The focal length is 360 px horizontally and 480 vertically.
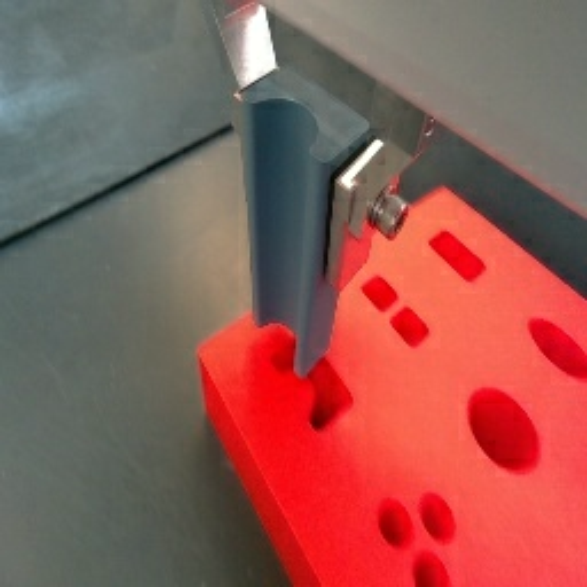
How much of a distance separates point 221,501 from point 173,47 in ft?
1.137

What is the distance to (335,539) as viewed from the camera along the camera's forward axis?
15.2 centimetres

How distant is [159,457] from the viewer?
21.4cm

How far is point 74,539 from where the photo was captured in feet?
0.617

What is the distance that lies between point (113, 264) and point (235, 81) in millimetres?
214

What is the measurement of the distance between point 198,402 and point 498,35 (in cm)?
21.6

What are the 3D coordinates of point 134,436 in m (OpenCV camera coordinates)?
(-0.094, 0.066, 0.219)

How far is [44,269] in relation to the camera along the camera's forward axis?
0.283 meters

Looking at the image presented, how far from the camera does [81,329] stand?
0.257m

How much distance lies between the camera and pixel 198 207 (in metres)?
0.337

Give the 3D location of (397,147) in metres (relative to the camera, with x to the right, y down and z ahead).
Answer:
(0.035, -0.034, 0.111)

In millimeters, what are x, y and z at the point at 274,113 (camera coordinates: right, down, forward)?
(-4, -47, 123)

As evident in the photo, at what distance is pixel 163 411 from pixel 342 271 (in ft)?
0.505

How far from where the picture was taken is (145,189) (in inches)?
13.58

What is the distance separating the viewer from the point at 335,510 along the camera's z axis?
15.8 centimetres

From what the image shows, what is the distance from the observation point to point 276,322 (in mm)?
185

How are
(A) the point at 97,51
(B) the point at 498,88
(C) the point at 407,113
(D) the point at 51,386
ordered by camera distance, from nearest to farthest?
(B) the point at 498,88, (C) the point at 407,113, (D) the point at 51,386, (A) the point at 97,51

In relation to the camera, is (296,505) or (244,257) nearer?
(296,505)

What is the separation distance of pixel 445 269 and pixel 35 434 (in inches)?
10.80

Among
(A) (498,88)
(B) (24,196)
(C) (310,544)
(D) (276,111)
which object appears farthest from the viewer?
(B) (24,196)

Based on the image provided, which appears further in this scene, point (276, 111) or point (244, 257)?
point (244, 257)

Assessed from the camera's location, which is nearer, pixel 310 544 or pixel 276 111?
pixel 276 111

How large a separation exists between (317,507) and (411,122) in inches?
4.87
